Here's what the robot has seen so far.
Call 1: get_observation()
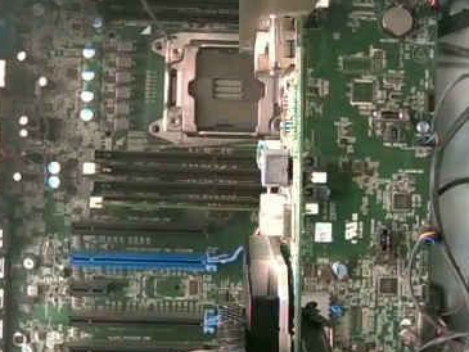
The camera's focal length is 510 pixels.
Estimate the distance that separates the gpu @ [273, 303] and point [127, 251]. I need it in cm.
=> 22.8 centimeters
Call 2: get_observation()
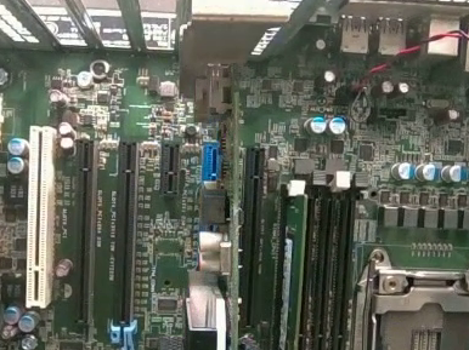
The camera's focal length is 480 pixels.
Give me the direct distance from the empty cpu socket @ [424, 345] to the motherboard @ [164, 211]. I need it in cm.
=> 15.2 centimeters
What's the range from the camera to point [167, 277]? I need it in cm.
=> 23.6 centimeters
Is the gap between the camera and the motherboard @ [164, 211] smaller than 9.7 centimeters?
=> nope
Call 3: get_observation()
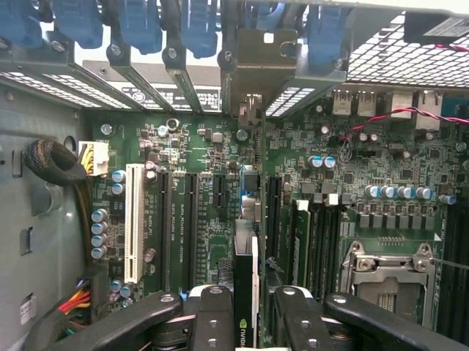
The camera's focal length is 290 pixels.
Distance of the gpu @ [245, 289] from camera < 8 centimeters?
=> nope
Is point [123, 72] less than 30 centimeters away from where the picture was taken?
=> yep
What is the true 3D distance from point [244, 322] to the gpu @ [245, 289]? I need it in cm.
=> 1.4 centimeters
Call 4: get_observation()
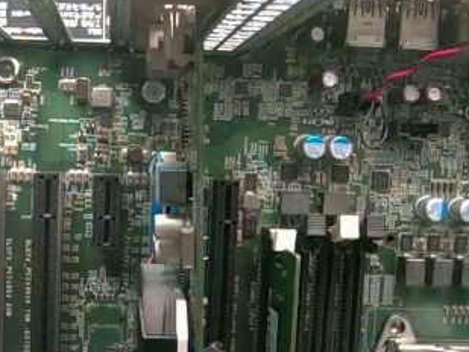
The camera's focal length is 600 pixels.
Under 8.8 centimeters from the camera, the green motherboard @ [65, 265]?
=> nope
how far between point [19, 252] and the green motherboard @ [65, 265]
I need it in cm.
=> 1.7 centimeters
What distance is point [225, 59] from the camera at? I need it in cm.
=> 21.4 centimeters
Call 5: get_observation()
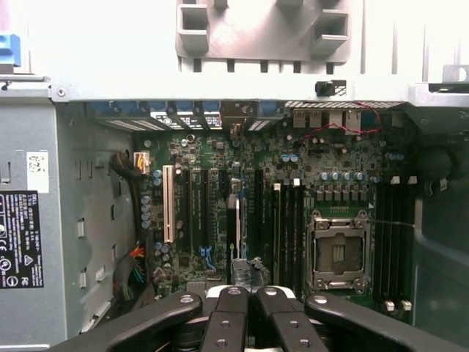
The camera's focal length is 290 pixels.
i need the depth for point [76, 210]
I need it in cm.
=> 20.6 centimeters
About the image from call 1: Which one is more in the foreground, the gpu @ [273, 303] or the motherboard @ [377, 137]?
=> the gpu
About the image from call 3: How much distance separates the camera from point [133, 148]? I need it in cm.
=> 21.4 centimeters
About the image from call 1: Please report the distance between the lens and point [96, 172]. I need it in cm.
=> 32.7 centimeters
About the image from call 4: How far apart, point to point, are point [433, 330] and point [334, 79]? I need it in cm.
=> 10.1 centimeters
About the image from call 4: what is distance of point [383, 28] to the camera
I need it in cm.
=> 20.8 centimeters
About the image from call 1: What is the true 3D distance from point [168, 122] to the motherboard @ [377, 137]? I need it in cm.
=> 14.1 centimeters
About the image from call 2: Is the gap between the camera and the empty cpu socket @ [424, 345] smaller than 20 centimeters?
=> nope
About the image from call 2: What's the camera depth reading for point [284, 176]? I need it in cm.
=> 24.5 centimeters
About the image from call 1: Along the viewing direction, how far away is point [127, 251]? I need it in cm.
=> 34.2 centimeters
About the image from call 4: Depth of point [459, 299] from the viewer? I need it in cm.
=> 23.5 centimeters
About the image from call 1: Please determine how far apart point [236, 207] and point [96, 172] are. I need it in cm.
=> 9.3 centimeters
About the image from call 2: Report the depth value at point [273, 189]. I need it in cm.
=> 24.4 centimeters
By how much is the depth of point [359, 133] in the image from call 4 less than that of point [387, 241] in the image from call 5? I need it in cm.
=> 11.7 centimeters
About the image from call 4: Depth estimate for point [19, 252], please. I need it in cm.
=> 20.2 centimeters
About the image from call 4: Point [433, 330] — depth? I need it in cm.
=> 23.4 centimeters
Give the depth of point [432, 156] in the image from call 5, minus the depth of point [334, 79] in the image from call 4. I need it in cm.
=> 9.8 centimeters
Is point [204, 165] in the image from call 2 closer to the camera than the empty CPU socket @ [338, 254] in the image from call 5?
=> yep
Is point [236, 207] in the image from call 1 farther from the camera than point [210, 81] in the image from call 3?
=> yep
